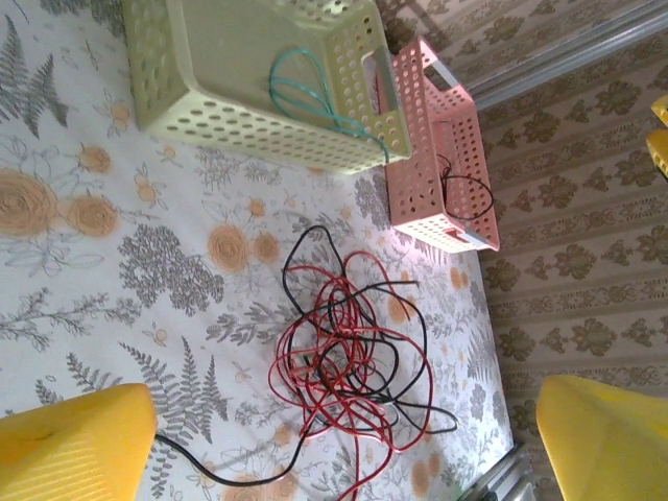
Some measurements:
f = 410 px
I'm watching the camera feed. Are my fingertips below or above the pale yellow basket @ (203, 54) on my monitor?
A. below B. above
A
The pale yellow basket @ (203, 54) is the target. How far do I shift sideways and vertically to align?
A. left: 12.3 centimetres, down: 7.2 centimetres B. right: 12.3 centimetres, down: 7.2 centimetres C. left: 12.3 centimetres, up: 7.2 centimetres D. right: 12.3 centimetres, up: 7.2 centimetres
C
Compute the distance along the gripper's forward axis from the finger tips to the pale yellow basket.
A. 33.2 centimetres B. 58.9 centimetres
A
